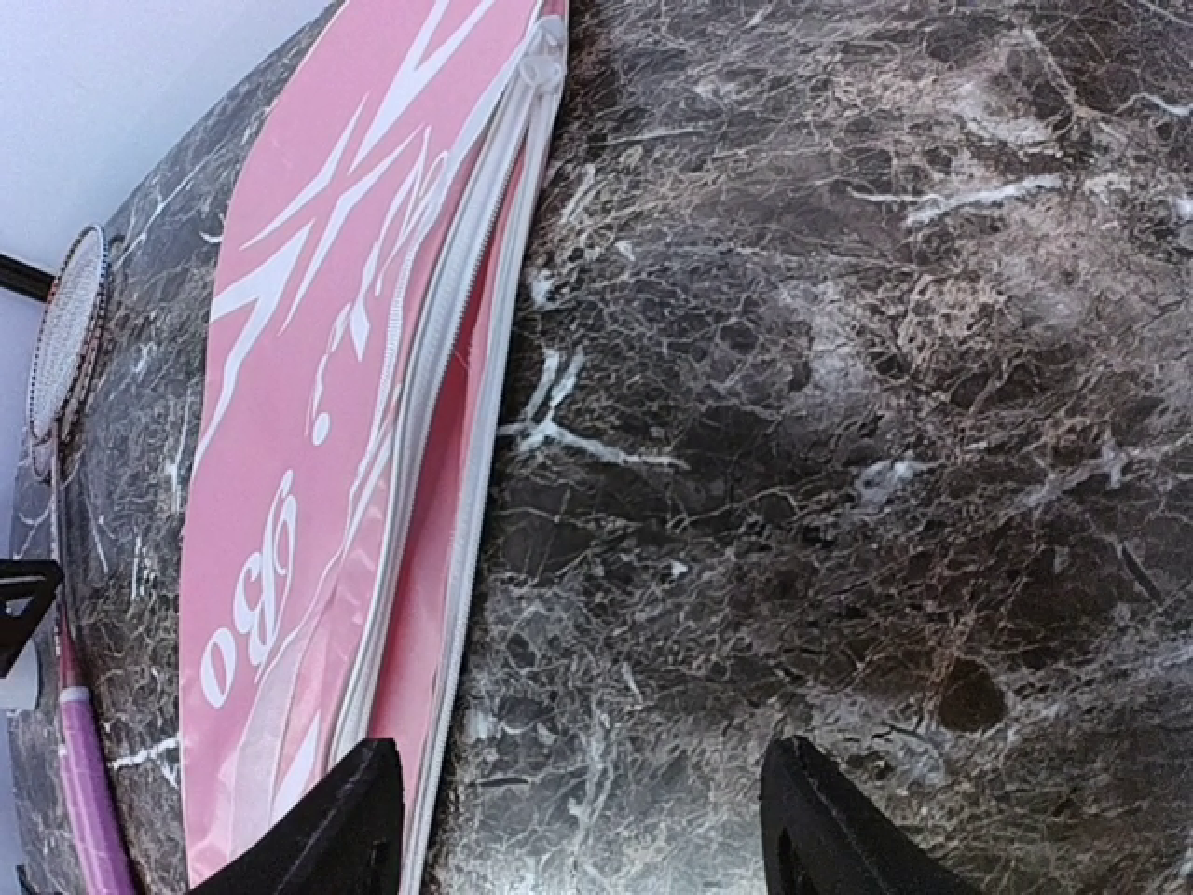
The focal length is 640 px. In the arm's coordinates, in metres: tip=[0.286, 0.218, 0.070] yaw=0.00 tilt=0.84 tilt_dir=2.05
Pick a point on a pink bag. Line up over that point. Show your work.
Pink bag: at (370, 260)
Going straight down, the gripper lands at: (699, 719)
Error right in the picture ≈ -0.117 m
Error up in the picture ≈ 0.157 m
Picture right, in the arm's axes = (cos(yaw), sin(yaw)) = (cos(0.00), sin(0.00)) = (1.000, 0.000)
Picture up, in the arm's axes = (-sin(yaw), cos(yaw)) = (0.000, 1.000)
Move = error right * picture right + error up * picture up = -0.117 * (1.000, 0.000) + 0.157 * (0.000, 1.000) = (-0.117, 0.157) m
New position = tip + move = (0.286, 0.218) + (-0.117, 0.157) = (0.169, 0.375) m
Distance to move = sqrt((-0.117)^2 + 0.157^2) = 0.196 m
Lined up already (within 0.02 m)? 0.196 >= 0.02, so no
